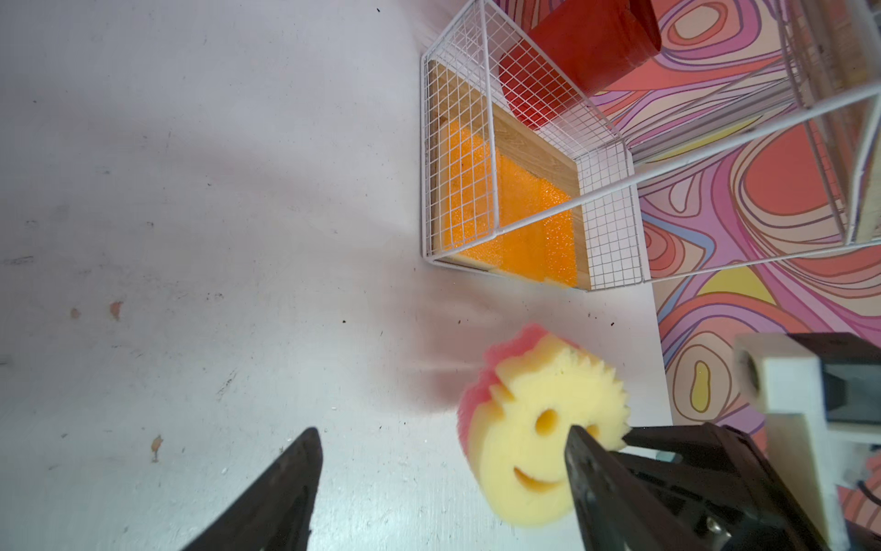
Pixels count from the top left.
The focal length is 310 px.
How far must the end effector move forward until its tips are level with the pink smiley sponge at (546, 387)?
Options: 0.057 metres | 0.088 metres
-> 0.057 metres
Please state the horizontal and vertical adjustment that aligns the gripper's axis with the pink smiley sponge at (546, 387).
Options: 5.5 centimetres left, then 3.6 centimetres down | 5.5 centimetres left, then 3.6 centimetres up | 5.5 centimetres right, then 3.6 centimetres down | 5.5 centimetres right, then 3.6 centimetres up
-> 5.5 centimetres right, then 3.6 centimetres down
